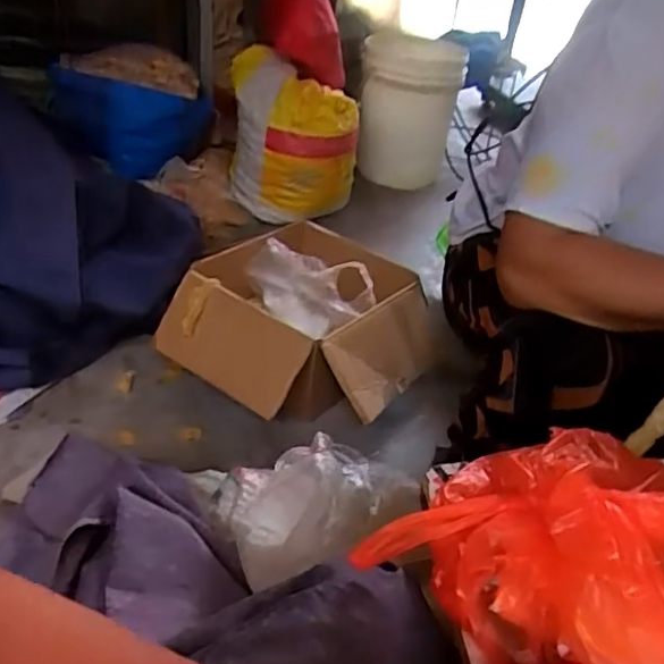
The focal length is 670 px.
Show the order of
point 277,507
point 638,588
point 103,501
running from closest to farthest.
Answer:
1. point 638,588
2. point 277,507
3. point 103,501

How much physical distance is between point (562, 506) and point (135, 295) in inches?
43.47

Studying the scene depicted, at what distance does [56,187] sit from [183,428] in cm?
54.9

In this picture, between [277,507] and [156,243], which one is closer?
[277,507]

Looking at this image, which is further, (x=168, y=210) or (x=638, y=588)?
(x=168, y=210)

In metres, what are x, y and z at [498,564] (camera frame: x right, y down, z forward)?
(0.087, 0.122, 0.352)

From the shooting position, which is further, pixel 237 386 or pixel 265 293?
pixel 265 293

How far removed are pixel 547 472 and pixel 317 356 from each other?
724 mm

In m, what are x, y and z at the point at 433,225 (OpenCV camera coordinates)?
(0.251, -0.265, 1.675)

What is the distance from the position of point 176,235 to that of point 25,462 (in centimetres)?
50.0

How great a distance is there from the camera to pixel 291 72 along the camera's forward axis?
1508 millimetres

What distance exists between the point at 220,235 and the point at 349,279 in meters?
0.628

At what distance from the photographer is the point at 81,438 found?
1.119m

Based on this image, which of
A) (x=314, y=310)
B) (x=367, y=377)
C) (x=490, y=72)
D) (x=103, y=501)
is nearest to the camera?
(x=103, y=501)

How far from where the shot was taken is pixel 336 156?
1.623 m

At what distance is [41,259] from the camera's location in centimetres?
129.4

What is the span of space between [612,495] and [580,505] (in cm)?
2.2

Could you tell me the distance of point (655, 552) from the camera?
0.337 m

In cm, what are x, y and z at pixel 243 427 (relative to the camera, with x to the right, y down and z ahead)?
(-14.9, 16.1, 113.5)

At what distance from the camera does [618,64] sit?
58.3 cm

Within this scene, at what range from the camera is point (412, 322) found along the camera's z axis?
1.200 meters

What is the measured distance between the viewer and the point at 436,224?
5.515 feet

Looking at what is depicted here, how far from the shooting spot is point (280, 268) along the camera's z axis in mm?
1273
